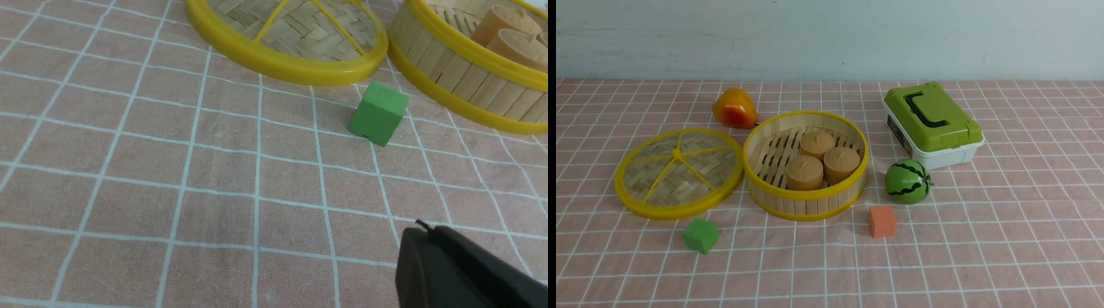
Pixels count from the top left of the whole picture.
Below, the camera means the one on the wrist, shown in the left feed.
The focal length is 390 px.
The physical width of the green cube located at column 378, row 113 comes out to 1.4 inches.
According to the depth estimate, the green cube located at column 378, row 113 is 12.3 inches from the camera.
